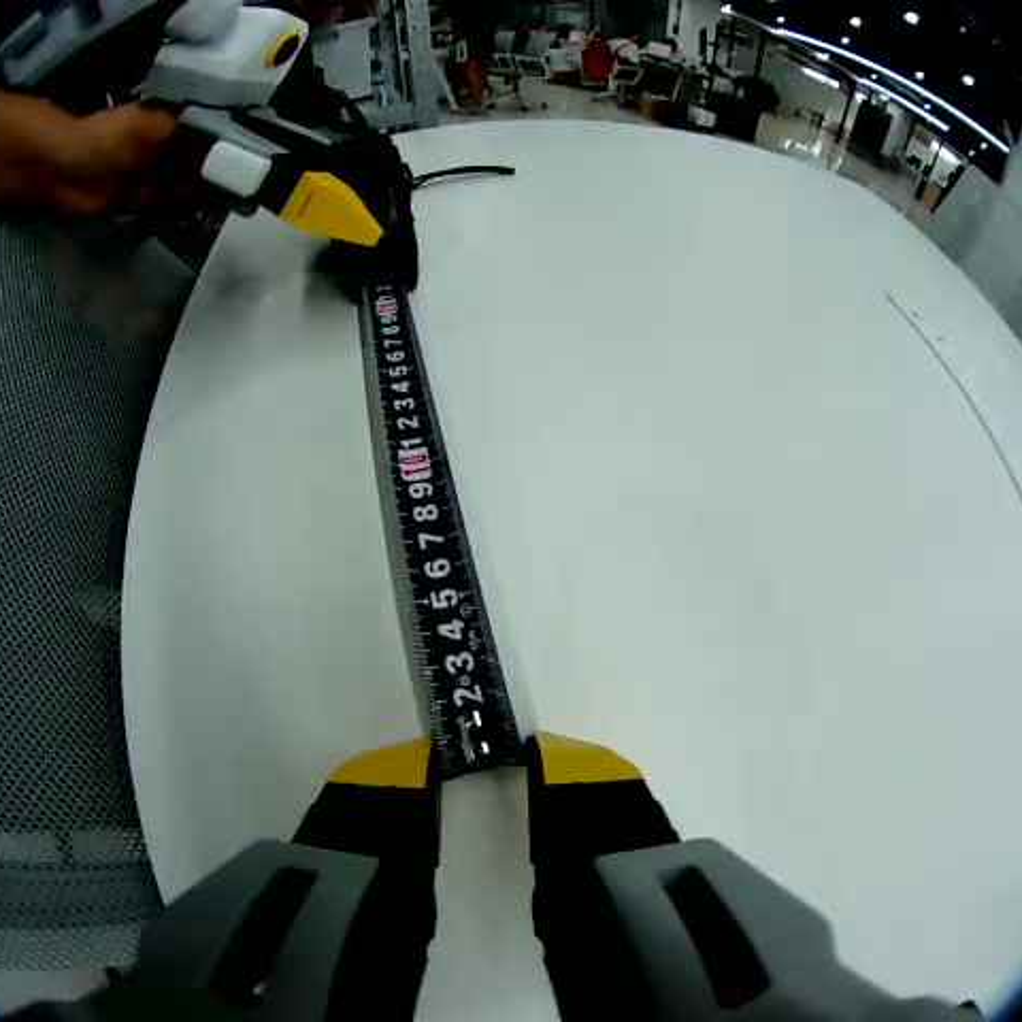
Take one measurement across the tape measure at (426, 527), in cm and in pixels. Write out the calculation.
Physical span ≈ 2.7 cm
Opposite edges: (387, 538), (463, 518)
Span in pixels = √((463 - 387)² + (538 - 518)²) = 79 px
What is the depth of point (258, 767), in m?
0.12
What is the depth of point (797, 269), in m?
0.25
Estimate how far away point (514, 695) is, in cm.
13.4
